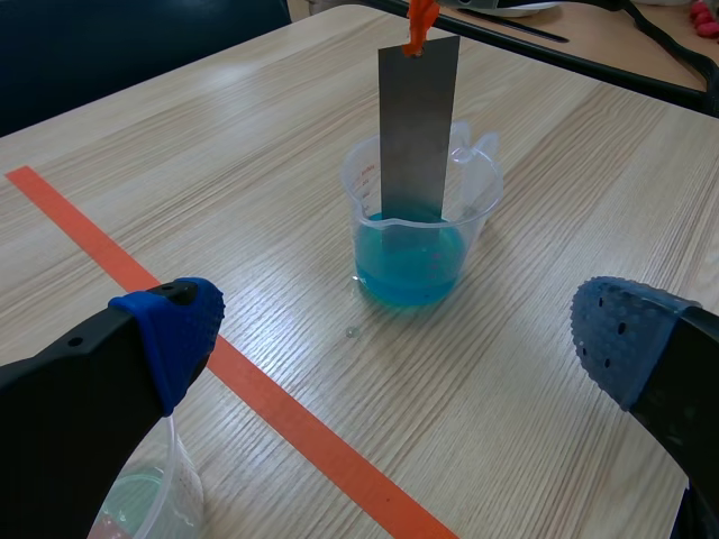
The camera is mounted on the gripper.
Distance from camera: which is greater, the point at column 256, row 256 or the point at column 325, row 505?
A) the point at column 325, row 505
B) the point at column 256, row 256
B
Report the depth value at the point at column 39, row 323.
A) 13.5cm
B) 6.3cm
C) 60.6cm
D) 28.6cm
D
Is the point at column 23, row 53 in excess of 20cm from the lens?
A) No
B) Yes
B
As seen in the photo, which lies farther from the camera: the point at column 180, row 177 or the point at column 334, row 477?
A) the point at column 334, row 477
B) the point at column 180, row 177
B
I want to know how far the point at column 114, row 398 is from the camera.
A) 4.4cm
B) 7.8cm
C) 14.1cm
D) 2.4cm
B
